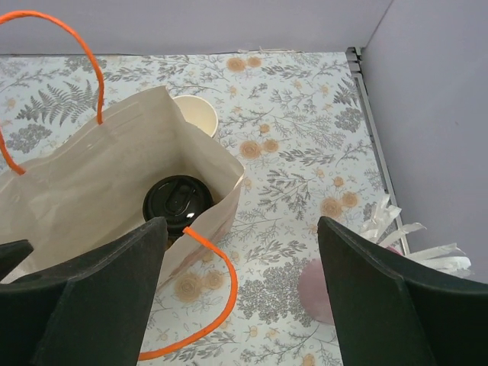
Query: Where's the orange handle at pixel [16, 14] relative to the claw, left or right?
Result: left
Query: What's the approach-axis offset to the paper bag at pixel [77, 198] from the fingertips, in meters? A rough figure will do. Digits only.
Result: 0.12
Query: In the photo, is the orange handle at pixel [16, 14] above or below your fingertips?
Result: Above
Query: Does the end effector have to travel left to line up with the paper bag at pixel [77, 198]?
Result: Yes
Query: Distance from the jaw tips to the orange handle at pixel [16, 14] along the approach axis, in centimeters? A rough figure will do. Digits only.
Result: 13
